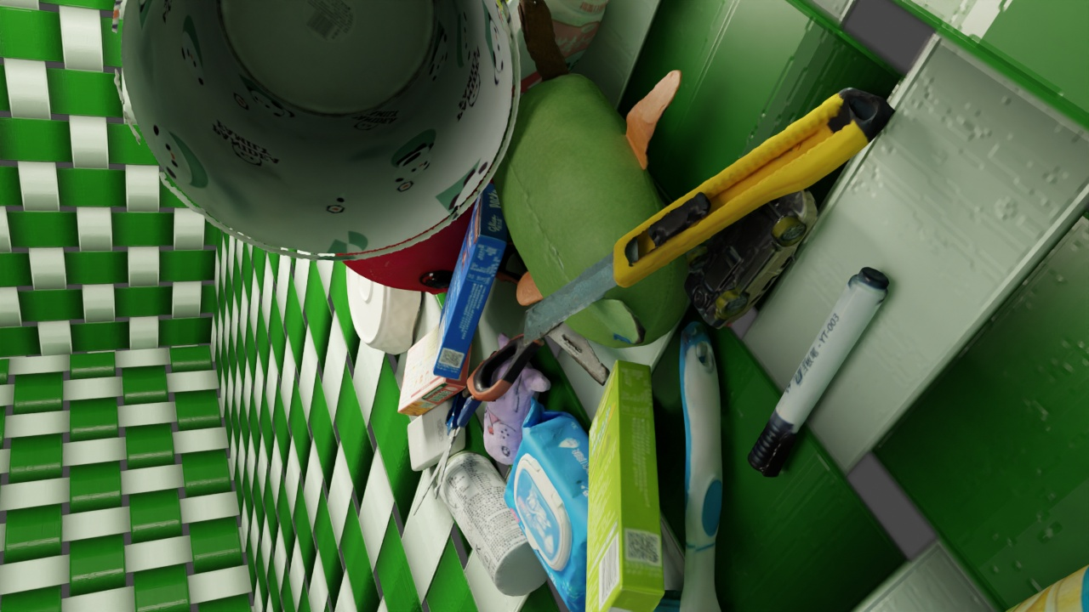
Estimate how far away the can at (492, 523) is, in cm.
70.4
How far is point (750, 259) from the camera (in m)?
0.397
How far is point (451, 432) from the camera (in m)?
0.732
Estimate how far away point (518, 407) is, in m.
0.655
